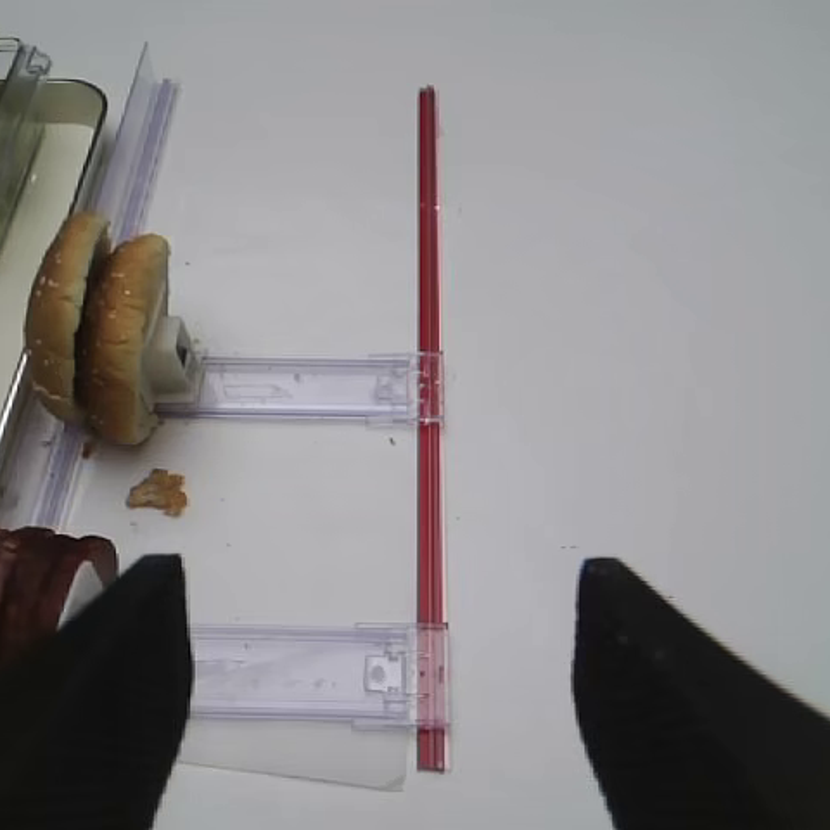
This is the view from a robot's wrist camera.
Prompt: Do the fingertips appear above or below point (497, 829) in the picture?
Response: above

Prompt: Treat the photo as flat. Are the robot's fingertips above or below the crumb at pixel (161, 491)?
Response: below

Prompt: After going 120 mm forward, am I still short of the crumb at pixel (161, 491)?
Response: yep

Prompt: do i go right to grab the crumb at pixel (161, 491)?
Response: nope

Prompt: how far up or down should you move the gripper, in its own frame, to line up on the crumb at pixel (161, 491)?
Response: down by 104 mm

